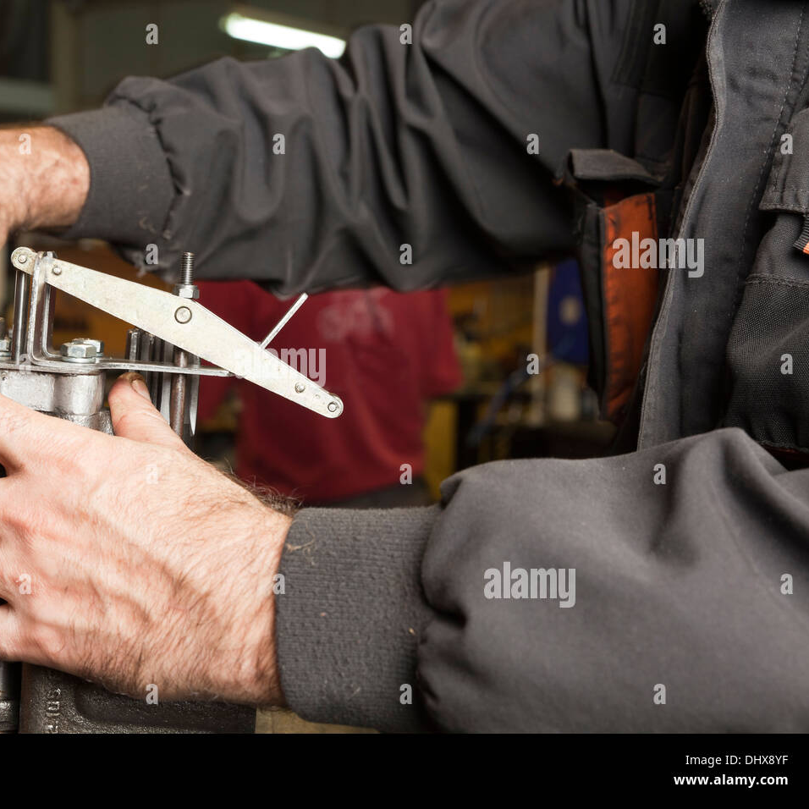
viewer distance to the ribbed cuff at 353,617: 50.4 cm.
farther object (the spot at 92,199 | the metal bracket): The spot at 92,199.
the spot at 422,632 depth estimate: 49.3 cm.
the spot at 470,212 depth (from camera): 74.7 cm.
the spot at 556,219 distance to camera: 75.2 cm.
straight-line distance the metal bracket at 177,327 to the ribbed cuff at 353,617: 14.0 cm.
